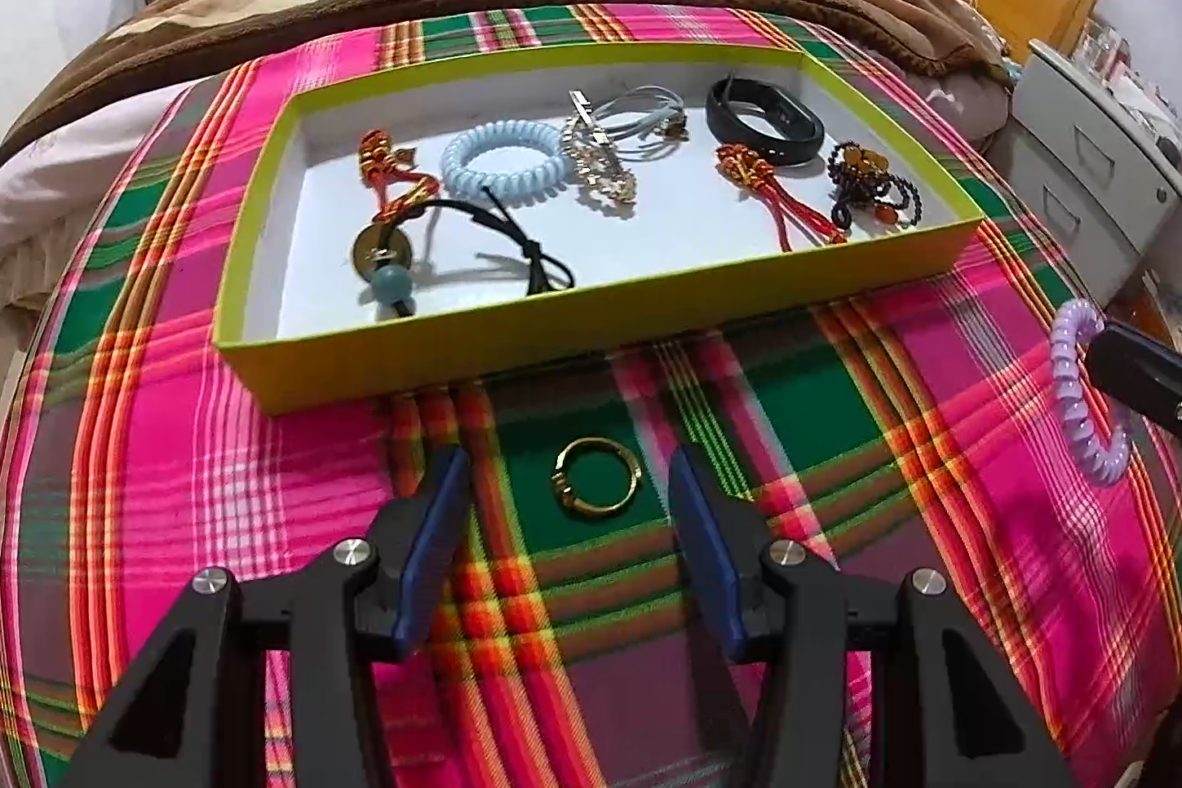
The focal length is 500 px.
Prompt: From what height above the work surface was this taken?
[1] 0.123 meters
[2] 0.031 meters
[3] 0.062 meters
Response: 1

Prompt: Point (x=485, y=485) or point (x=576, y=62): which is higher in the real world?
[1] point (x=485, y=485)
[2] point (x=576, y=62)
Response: 2

